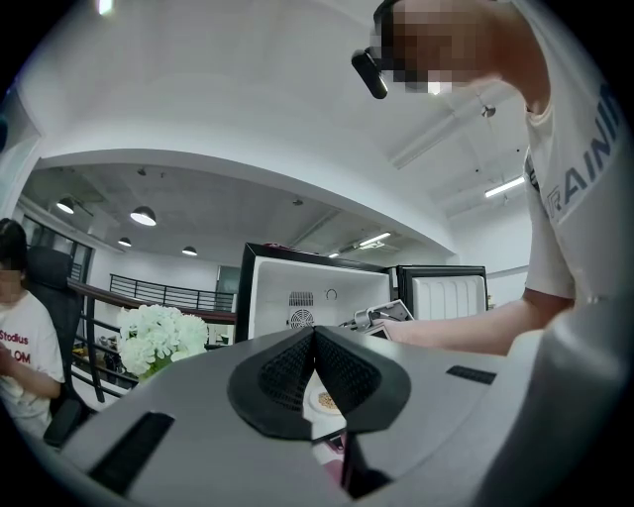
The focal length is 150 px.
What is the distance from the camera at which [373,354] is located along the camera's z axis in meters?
0.063

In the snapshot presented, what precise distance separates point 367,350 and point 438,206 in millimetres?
4803

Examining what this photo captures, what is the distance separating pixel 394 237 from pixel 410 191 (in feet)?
6.347

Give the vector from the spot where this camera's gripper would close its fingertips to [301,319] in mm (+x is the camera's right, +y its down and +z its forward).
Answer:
(-47, 160, 356)

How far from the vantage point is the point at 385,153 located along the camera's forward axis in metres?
2.266

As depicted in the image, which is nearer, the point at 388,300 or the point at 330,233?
the point at 388,300

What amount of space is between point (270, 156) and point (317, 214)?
87.70 inches

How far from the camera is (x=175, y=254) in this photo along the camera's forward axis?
441.7 centimetres

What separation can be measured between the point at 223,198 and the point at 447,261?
6155 millimetres

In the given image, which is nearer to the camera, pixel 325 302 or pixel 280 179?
pixel 325 302

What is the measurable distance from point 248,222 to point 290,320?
11.949ft

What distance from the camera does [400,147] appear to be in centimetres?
207.1

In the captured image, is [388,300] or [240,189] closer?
[388,300]

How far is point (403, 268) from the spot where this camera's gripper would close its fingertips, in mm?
367

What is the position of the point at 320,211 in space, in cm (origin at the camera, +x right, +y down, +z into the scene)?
(15.5, -98.3, 334.9)

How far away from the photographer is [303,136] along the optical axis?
60.32 inches

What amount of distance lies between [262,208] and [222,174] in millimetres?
1959

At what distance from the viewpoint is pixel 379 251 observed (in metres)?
5.271

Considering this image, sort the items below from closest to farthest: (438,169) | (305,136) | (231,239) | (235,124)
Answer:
1. (235,124)
2. (305,136)
3. (438,169)
4. (231,239)

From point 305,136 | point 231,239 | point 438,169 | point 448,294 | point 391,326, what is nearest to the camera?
point 391,326

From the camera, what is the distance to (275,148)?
1.311 metres

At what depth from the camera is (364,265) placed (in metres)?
0.374

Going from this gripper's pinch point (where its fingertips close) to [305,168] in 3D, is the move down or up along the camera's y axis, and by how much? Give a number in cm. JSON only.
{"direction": "up", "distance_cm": 93.9}

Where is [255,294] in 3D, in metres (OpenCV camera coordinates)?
(-0.099, 0.068, 0.239)

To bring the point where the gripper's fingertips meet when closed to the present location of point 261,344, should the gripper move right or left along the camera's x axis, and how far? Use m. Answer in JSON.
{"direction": "left", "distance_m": 0.038}

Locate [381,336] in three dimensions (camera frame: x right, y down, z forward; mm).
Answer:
(95, 114, 183)

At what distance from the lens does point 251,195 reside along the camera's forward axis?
8.874 feet
